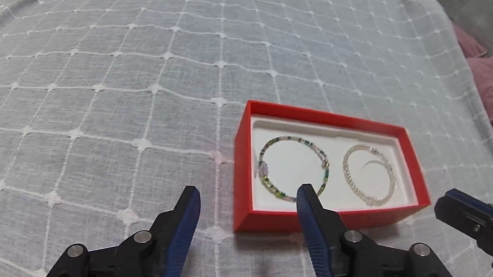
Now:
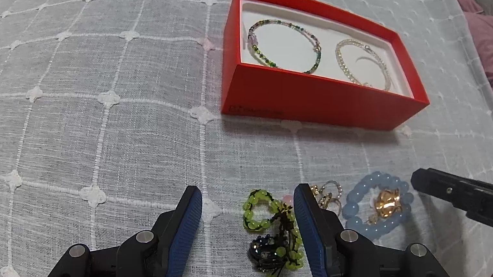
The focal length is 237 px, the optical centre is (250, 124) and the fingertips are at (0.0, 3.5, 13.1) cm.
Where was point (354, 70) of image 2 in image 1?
[360, 182]
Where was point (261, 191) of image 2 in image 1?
out of view
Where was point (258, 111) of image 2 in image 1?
[267, 230]
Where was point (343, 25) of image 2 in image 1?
[352, 131]
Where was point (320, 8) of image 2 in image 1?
[329, 117]
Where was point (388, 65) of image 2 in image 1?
[394, 164]
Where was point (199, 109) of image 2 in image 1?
[213, 228]
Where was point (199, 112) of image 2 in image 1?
[213, 232]
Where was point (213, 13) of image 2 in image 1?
[223, 117]
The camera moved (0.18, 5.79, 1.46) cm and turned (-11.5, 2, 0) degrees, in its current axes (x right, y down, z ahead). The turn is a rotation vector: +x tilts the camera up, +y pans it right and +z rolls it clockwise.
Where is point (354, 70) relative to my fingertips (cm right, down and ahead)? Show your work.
Same point in image 1: (360, 182)
Lens distortion: too large to triangulate
Depth by eye ~ 18.7 cm
Right of the camera ~ 8.9 cm
Down from the camera ~ -4.7 cm
From the fingertips = (right, down, depth) - fingertips = (8.9, -4.7, 18.7) - (0.0, 3.5, 13.1) = (8.9, -8.2, 5.6) cm
Between the fingers? no
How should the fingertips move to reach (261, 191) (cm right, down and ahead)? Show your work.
Same point in image 1: out of view, so can't triangulate
Depth by eye ~ 14.5 cm
Right of the camera = (x - centre x) * depth / focal length = (261 - 250) * 14.5 / 237 = 0.7 cm
Down from the camera = (y - centre y) * depth / focal length = (191 - 124) * 14.5 / 237 = 4.1 cm
From the fingertips = (right, down, depth) - fingertips = (0.7, 4.1, 14.5) - (0.0, 3.5, 13.1) = (0.7, 0.6, 1.4) cm
Between the fingers? maybe
